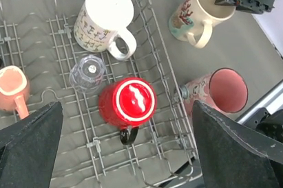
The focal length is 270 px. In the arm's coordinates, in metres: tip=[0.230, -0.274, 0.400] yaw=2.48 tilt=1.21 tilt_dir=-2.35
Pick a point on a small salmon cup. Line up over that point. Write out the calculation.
Small salmon cup: at (8, 88)
Spot straight below the gripper: (63, 145)
Error right in the image ~ -0.096 m
Error up in the image ~ 0.076 m
Image right, in the arm's axes = (cos(yaw), sin(yaw)) = (cos(2.48), sin(2.48)) = (-0.789, 0.614)
Image up, in the arm's axes = (-sin(yaw), cos(yaw)) = (-0.614, -0.789)
Move = error right * image right + error up * image up = -0.096 * (-0.789, 0.614) + 0.076 * (-0.614, -0.789) = (0.029, -0.119) m
New position = tip + move = (0.230, -0.274) + (0.029, -0.119) = (0.259, -0.393) m
Distance to move = sqrt(0.029**2 + (-0.119)**2) = 0.122 m
Lined up before moving (within 0.02 m)? 0.122 >= 0.02, so no
